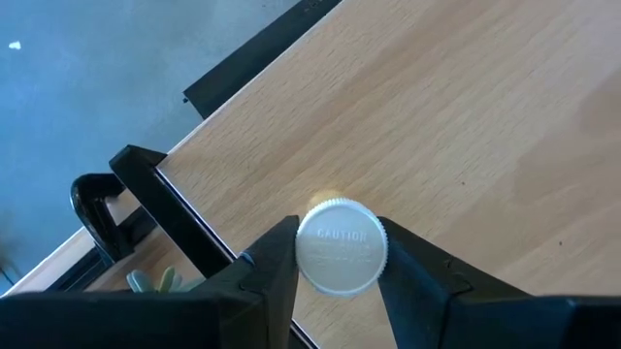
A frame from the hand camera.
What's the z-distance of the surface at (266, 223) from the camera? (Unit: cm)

Along the camera's viewing axis, the surface at (266, 223) is 14.8 cm out.

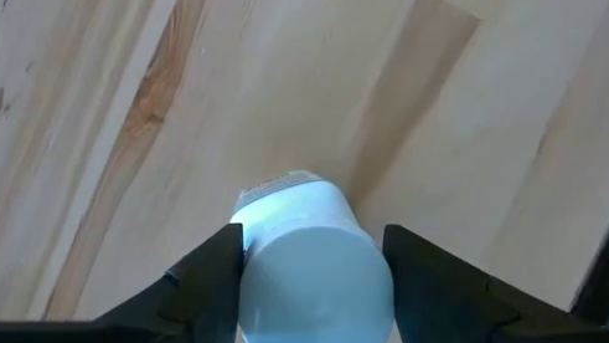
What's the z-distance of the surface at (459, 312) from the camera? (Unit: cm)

Along the camera's viewing axis, the surface at (459, 312) is 7.0 cm out.

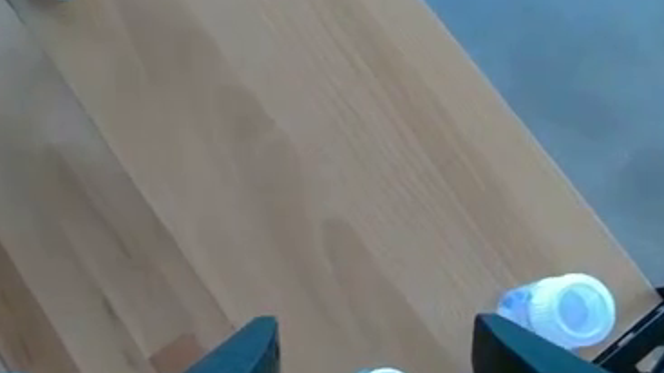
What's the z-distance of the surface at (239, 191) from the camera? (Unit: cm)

Along the camera's viewing axis, the surface at (239, 191) is 31.3 cm out.

